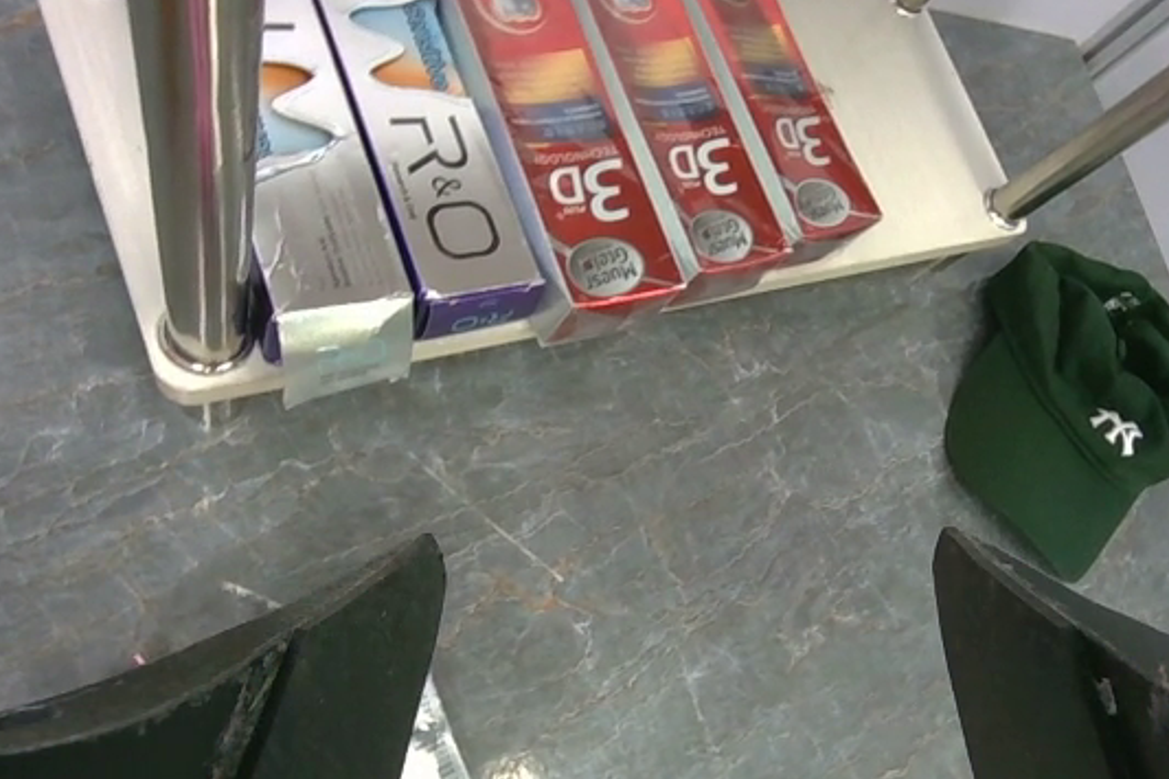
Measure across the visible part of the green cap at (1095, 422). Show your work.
True size ≈ 14.4 cm
Edges: (996, 325), (1156, 482)
Size in the image = √((1156 - 996)² + (482 - 325)²) = 224 px
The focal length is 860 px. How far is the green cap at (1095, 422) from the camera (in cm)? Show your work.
Depth = focal length · true size / size in the image = 860 · 14.4 / 224 = 55.3 cm
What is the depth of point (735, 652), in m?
0.441
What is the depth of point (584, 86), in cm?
37.2
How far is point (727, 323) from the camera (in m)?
0.502
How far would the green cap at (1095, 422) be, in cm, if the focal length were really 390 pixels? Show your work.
Depth = focal length · true size / size in the image = 390 · 14.4 / 224 = 25.1 cm
